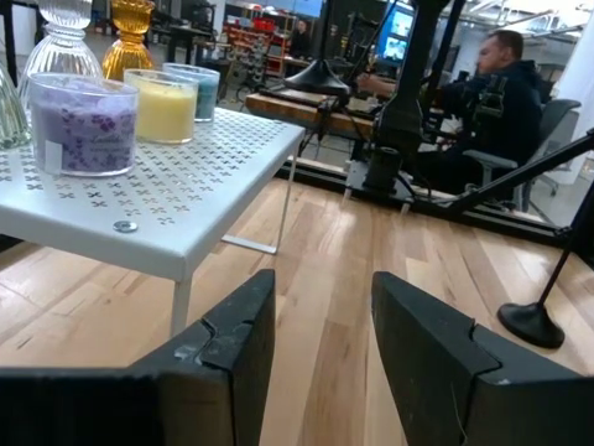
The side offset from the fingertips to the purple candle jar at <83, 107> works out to 11.9 centimeters to the left.
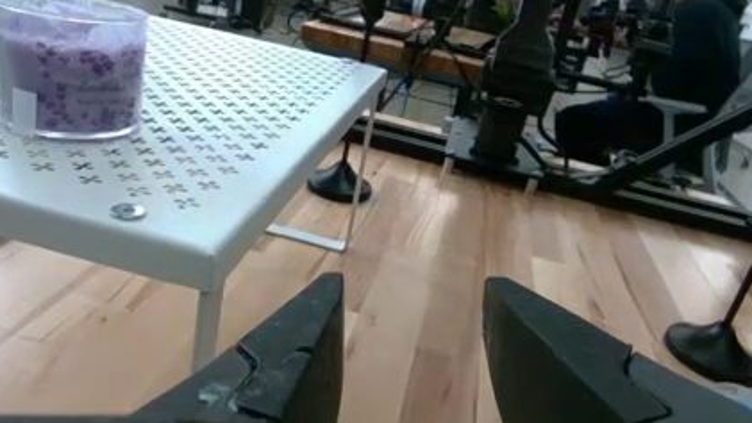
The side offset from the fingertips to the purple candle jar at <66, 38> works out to 11.4 centimeters to the left.
